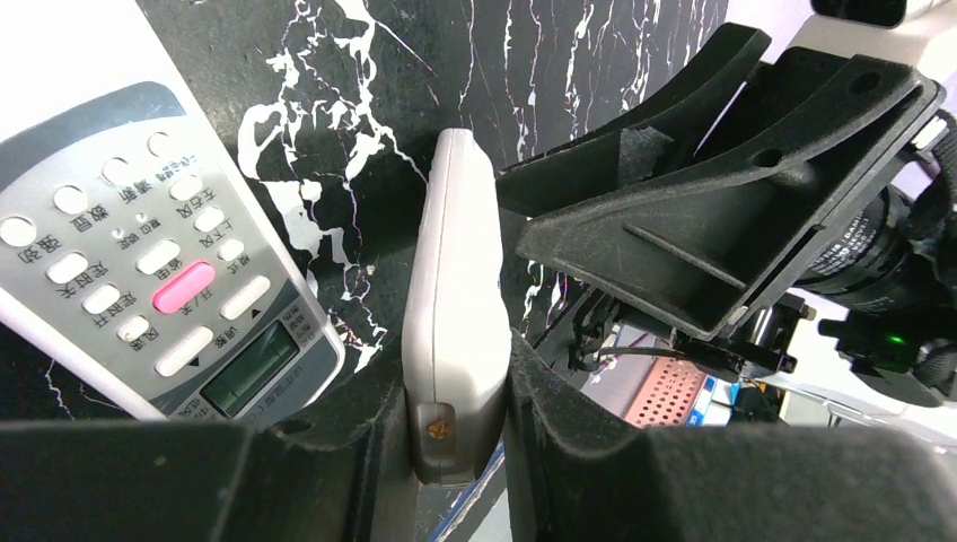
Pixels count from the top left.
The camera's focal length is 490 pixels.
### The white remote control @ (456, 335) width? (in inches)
~0.8 in

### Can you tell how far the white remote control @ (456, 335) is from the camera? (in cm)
~9.0 cm

